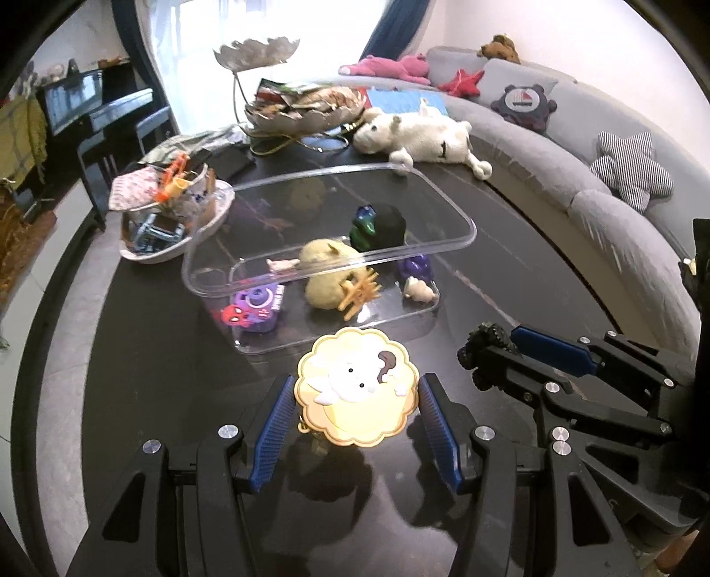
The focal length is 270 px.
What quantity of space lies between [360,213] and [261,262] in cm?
12.8

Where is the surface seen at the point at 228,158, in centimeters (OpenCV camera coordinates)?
(-26.2, -30.9, 45.8)

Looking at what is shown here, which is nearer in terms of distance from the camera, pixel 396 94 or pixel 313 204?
pixel 313 204

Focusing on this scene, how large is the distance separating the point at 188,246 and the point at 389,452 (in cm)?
22.4

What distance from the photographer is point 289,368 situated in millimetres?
232

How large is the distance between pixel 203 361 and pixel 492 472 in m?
0.250

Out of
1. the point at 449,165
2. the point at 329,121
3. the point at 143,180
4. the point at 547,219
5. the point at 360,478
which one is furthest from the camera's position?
the point at 547,219

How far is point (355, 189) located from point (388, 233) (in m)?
0.071

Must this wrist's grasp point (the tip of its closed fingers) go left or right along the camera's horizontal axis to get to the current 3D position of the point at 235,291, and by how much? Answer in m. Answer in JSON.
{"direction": "left", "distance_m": 0.075}

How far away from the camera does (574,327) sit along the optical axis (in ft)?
0.880

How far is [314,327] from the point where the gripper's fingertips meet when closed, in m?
0.133

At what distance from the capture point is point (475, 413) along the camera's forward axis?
208 millimetres

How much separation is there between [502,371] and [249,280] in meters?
0.156

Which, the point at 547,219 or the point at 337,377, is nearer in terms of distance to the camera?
the point at 337,377

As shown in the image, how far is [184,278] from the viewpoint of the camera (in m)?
0.161

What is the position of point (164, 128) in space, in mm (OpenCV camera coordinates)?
(-1705, -1606, 1597)

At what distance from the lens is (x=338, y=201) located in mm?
298

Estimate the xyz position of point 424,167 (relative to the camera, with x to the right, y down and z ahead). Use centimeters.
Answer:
(14.2, -29.2, 50.1)

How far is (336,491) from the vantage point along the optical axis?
17.0 centimetres

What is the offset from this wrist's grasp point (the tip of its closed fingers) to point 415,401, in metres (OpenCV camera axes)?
(0.027, 0.006, -0.016)

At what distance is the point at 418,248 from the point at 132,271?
0.391 metres

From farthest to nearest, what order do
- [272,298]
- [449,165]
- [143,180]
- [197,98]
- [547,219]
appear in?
[197,98] → [547,219] → [449,165] → [143,180] → [272,298]

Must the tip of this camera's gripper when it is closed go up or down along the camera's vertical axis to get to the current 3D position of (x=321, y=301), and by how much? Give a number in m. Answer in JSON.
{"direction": "up", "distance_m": 0.041}

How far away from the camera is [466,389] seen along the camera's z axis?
223mm

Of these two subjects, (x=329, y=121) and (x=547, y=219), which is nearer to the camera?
(x=329, y=121)

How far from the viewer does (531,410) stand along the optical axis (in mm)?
207

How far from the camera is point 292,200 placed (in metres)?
0.278
